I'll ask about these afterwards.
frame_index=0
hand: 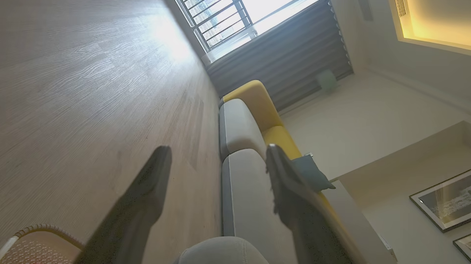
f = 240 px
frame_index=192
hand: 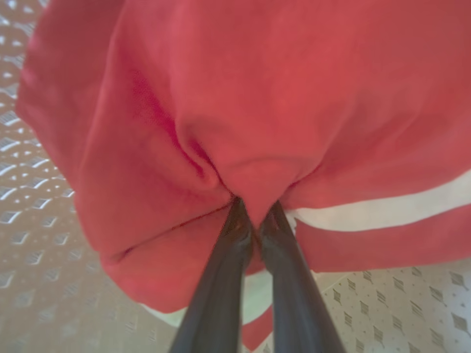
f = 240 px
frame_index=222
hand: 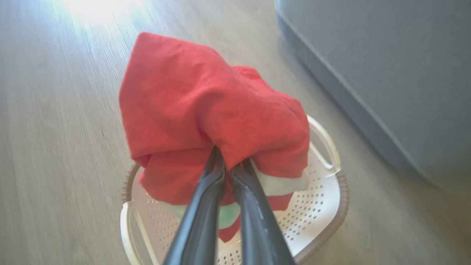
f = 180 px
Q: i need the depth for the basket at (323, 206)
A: The basket at (323, 206) sits about 28 cm away.
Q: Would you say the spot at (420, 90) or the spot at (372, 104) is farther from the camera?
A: The spot at (372, 104) is deeper.
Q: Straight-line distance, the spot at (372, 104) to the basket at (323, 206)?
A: 21 cm
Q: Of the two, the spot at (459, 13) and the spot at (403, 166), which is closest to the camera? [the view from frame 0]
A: It's the spot at (459, 13).
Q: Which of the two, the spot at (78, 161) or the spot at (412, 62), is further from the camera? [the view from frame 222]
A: The spot at (78, 161) is further away.
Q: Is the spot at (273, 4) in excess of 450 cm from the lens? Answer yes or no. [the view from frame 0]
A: No
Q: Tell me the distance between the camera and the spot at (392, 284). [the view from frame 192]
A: Close to 14 cm.
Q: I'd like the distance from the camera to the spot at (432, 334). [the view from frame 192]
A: I'd say 11 cm.
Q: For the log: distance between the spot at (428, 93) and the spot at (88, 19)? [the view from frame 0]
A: Close to 320 cm.
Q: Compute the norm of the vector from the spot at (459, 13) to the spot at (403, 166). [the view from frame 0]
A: About 143 cm apart.
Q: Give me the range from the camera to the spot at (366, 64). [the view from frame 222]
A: It's about 31 cm away.
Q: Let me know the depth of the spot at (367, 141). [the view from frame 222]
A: Estimated at 45 cm.
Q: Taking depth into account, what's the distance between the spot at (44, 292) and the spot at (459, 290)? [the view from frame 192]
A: Around 21 cm.
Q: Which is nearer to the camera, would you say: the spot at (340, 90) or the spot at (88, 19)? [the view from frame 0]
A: That would be the spot at (88, 19).
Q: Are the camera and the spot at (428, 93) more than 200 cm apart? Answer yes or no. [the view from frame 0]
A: Yes
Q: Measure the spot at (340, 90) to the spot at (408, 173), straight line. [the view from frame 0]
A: It's about 163 cm.
